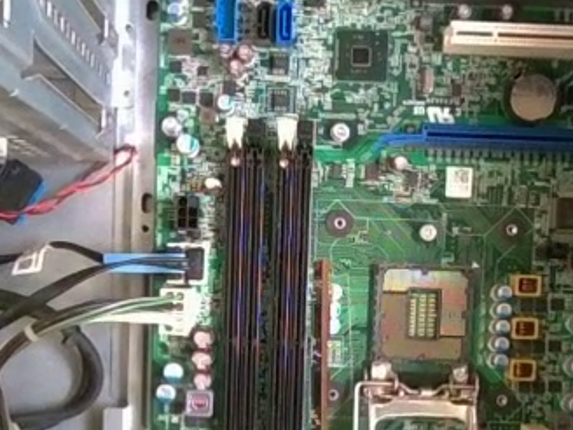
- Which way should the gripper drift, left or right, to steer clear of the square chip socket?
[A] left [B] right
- [A] left
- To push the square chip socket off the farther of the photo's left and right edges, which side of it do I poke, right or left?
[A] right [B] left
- [A] right
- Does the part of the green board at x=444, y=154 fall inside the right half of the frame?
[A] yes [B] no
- [A] yes
